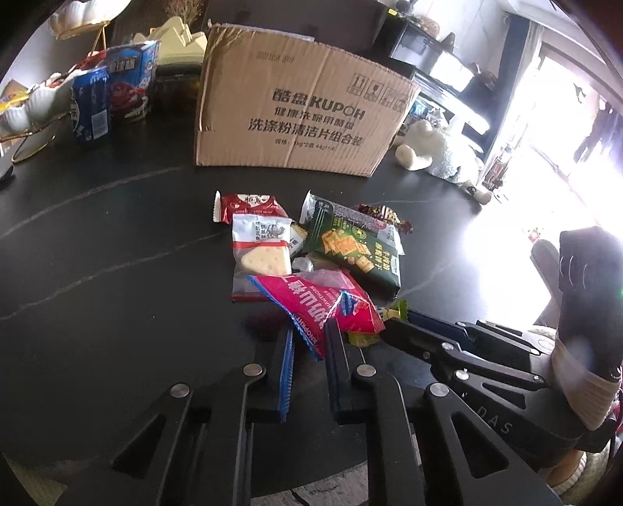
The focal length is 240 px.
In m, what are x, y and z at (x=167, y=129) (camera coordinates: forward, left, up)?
(0.259, 0.203, 0.194)

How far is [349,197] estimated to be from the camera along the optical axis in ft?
0.880

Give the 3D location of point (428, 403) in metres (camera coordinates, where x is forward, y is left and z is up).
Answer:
(0.062, -0.039, -0.046)

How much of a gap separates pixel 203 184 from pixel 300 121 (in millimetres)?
116

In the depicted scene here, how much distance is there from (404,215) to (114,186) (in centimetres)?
33.7

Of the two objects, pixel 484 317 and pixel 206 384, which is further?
pixel 484 317

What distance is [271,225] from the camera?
169mm

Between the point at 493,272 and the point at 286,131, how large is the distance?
354 mm

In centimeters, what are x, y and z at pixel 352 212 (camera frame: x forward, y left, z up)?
(21.9, -4.1, 4.9)

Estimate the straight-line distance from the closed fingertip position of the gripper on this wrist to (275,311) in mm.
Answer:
32

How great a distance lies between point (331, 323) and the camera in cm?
11.4

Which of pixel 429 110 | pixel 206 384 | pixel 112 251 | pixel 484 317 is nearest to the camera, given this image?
pixel 206 384

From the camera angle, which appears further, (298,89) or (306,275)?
(298,89)

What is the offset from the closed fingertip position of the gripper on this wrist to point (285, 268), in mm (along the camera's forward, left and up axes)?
(29, 15, 32)

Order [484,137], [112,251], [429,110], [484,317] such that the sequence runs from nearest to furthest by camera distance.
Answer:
[112,251]
[484,317]
[429,110]
[484,137]

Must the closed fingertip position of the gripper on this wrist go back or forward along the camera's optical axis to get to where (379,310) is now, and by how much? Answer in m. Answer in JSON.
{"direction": "forward", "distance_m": 0.034}

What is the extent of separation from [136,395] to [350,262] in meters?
0.169

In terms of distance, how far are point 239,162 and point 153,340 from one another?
0.642 feet

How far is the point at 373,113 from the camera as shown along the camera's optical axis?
0.732ft

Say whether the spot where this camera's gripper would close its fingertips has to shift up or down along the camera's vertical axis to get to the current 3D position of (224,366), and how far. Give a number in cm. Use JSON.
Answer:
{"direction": "down", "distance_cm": 2.3}

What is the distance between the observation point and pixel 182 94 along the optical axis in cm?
27.2

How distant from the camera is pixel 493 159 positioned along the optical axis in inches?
63.44

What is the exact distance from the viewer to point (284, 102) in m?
0.190

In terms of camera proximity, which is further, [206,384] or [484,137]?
[484,137]

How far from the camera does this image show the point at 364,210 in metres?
0.243

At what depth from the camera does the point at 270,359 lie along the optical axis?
90 mm

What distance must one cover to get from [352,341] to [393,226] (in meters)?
0.136
